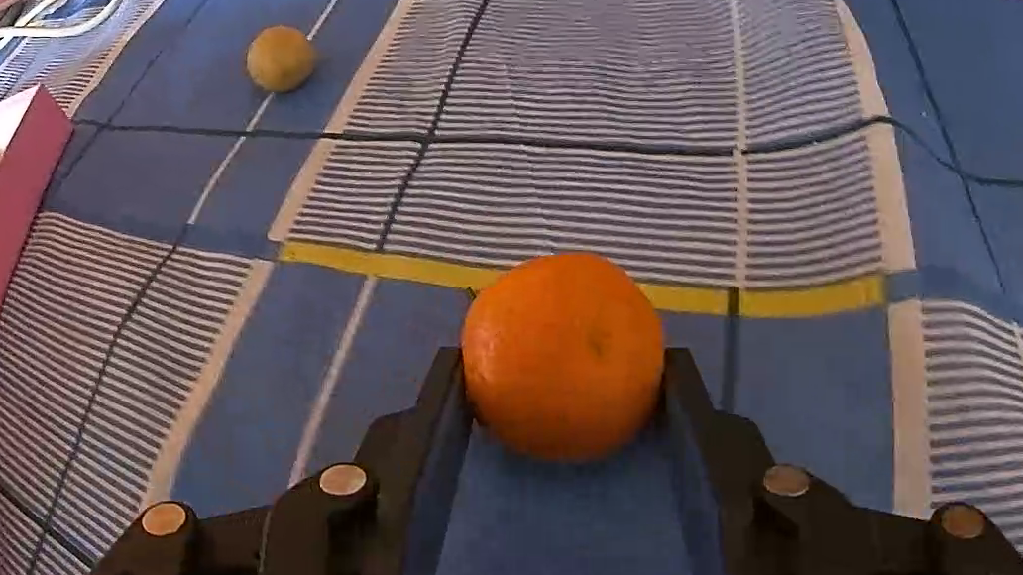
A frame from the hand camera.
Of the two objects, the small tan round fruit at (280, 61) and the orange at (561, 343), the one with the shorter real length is the small tan round fruit.
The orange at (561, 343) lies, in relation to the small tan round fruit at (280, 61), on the right side of it in the image.
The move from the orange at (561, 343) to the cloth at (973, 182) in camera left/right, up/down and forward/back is 12 centimeters to the right, 3 centimeters up and 5 centimeters forward.
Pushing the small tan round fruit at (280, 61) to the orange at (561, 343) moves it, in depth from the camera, closer
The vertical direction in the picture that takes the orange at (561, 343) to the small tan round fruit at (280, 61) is up.
